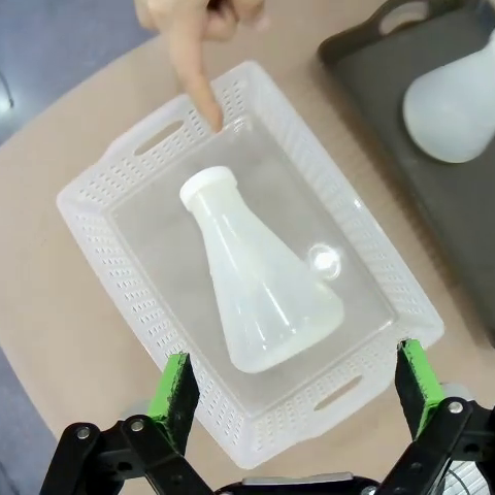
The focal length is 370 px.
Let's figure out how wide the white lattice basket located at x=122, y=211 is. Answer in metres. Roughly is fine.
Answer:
0.21 metres
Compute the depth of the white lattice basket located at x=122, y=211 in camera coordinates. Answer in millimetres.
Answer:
353 millimetres
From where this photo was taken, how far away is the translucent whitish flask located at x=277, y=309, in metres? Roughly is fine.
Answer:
0.28 metres
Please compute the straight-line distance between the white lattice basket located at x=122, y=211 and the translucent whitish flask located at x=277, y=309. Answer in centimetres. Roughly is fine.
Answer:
19 centimetres
